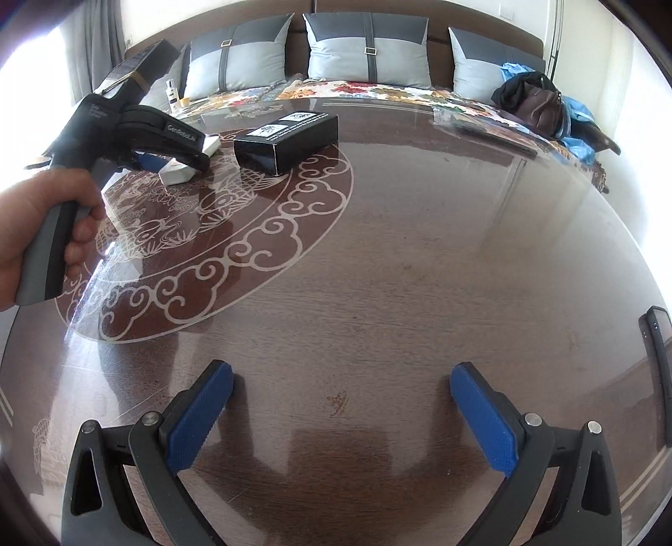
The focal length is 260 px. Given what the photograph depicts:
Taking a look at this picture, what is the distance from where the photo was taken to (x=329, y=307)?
13.5 centimetres

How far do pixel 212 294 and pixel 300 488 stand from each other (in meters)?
0.114

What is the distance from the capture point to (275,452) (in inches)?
3.63

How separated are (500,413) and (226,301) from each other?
14.2cm

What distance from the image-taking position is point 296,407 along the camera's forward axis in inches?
4.13

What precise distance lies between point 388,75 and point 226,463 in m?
1.276

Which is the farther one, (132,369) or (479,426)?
(132,369)

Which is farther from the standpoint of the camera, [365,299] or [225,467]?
[365,299]

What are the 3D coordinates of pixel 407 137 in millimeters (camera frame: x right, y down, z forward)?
(85, -189, 278)

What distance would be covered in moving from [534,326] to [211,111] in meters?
0.647

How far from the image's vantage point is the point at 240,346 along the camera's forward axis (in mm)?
122

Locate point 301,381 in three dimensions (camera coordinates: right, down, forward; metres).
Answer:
(-0.018, 0.043, 0.112)

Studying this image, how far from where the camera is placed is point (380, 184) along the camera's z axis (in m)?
0.206

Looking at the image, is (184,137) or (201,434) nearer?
(201,434)

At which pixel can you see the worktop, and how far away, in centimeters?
[399,252], 15.9 centimeters

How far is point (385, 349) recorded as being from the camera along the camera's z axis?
121 mm

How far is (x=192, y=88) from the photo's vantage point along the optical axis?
82.6 cm

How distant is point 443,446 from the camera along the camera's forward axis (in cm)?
9.3
